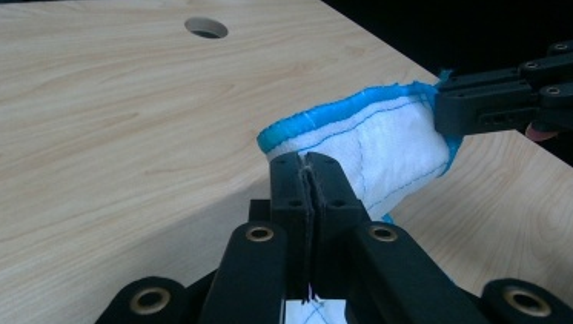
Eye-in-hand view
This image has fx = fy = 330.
closest between the spot at <188, 169> and the spot at <245, 71> ... spot at <188, 169>
closest between the spot at <185, 211> and the spot at <209, 117> ... spot at <185, 211>
closest between the spot at <22, 238> and the spot at <221, 54> ... spot at <22, 238>
the spot at <177, 29> distance from lens (inches) ... 14
straight-line distance the spot at <185, 211> to the spot at <245, 71> (inches) ... 7
Euclidean the spot at <188, 169>–the spot at <22, 238> (inches) ... 4
line length the spot at <221, 54> to the spot at <209, 117> (inches) ... 4
